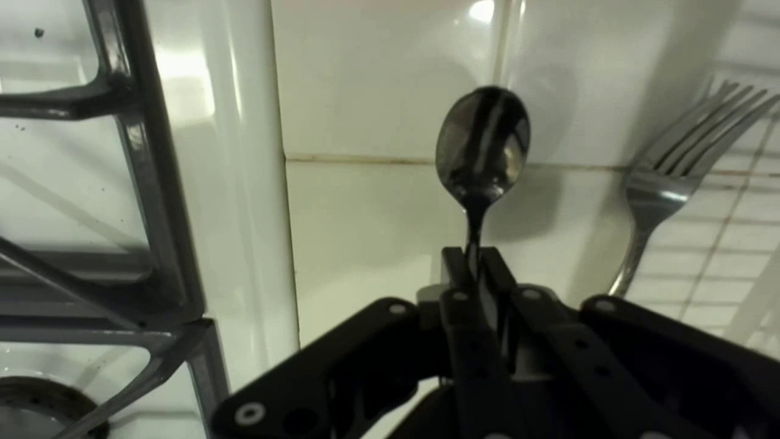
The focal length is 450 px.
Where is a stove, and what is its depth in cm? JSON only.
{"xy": [249, 200], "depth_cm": 19.0}
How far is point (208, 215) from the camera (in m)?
0.195
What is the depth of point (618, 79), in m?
0.163
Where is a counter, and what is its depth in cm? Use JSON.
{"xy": [358, 238], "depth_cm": 19.8}
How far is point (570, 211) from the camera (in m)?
0.192
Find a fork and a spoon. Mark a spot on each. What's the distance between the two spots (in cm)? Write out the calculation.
Fork: pixel (658, 192), depth ~ 18.1 cm
Spoon: pixel (485, 140), depth ~ 15.4 cm
Offset across the image ~ 7.7 cm
Depth offset = 18.1 - 15.4 = 2.7 cm
Total distance = sqrt(offset across the image**2 + depth offset**2) = sqrt(7.7**2 + 2.7**2) = 8.2 cm
